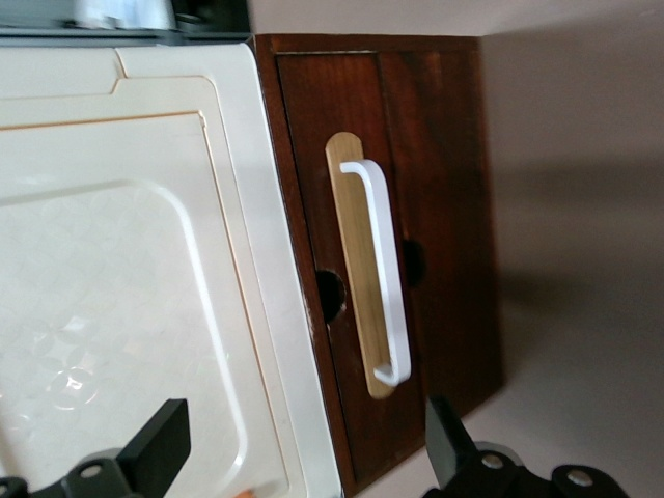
How far is pixel (351,472) from where the picture was taken? Give it in inches. Return JSON.
Answer: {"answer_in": 13.0}
Could you estimate how far the handle at (386,273) is from the camera? Give it in inches. Return JSON.
Answer: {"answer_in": 10.8}
Checking: how far is pixel (523,55) from my camera right now? Give it in inches. Return JSON.
Answer: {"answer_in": 12.0}
How far away from the viewer does pixel (165,65) sit? Give it in inches. Return JSON.
Answer: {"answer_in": 8.5}
Is pixel (618,91) nearer than 6 inches to the camera or not? Return JSON.
Answer: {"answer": false}
Is pixel (137,228) nearer to the point the photo was taken from than pixel (209,384)? Return JSON.
Answer: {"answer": true}
depth from camera for pixel (241,84)
Give it in inches. Return JSON.
Answer: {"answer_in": 9.4}
